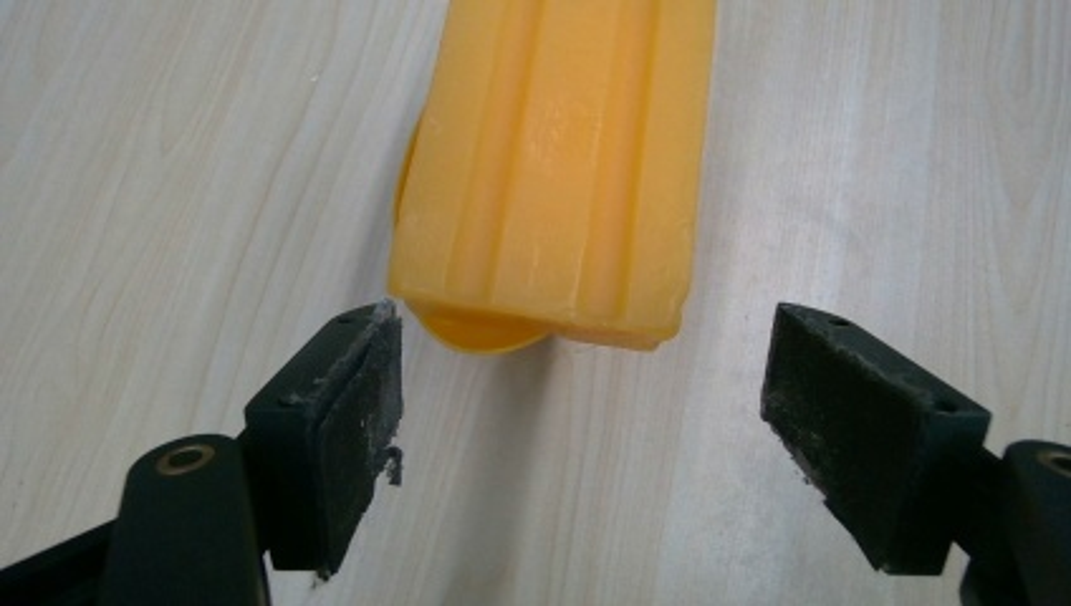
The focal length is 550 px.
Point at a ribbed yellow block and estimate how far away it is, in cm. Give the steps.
Location: (544, 228)
Edges: (411, 158), (695, 185)
Span in pixels = √((695 - 411)² + (185 - 158)²) = 285 px
True span ≈ 6.8 cm
Depth = focal length × true span / span in pixels = 550 × 6.8 / 285 = 13.1 cm
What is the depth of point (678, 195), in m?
0.129
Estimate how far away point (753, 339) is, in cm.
20.9
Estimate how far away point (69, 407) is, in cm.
20.9
